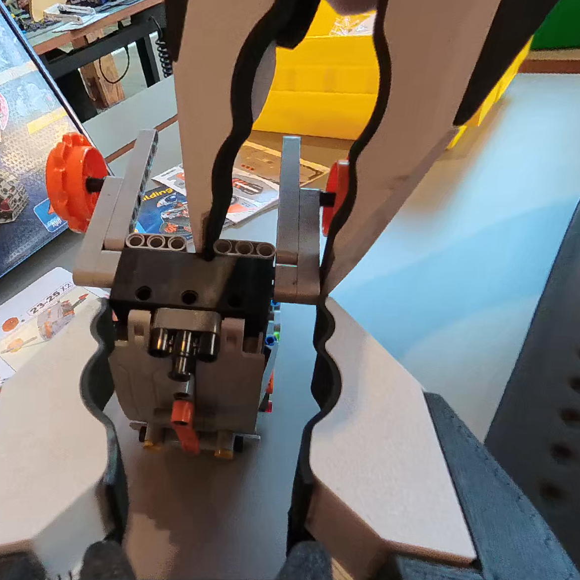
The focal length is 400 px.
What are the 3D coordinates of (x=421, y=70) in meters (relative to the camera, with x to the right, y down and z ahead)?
(0.031, -0.053, 0.116)

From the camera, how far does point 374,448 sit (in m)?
0.078

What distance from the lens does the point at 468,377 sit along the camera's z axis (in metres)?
0.254

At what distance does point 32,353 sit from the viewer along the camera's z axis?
0.273 metres

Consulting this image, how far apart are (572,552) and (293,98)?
1.552ft

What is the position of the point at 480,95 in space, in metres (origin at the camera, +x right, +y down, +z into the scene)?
(0.045, -0.046, 0.117)

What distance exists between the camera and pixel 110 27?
6.160 feet

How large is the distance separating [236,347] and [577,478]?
0.161 metres

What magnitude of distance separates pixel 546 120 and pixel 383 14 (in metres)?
0.461

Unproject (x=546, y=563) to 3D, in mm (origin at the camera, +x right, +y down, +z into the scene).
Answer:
(37, 41, 62)

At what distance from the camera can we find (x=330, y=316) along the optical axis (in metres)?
0.121

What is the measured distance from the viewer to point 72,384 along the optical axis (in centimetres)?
8.3

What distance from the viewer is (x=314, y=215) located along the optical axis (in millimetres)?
166

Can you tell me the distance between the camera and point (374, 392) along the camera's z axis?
0.093 meters

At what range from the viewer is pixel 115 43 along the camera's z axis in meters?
1.853

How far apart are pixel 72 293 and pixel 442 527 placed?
339 mm
